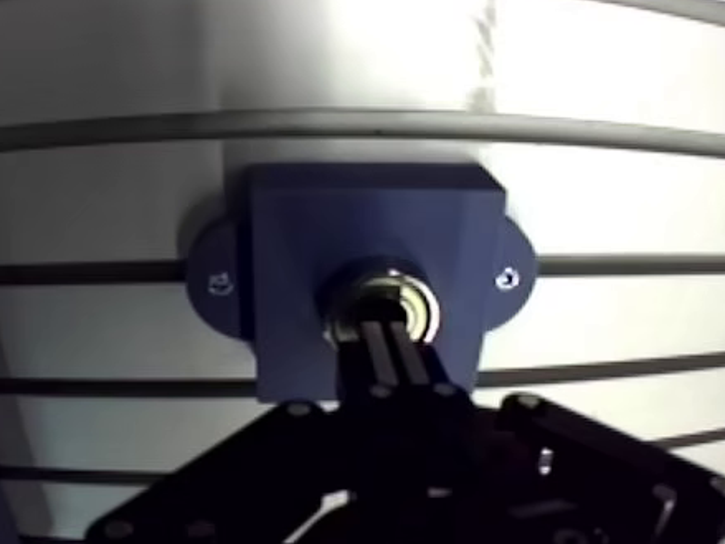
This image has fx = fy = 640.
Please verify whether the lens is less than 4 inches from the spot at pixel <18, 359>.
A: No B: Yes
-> A
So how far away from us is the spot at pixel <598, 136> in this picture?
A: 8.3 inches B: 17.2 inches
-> A
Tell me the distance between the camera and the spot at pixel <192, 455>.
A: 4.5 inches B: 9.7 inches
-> B
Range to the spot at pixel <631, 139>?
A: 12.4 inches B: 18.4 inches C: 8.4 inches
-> C
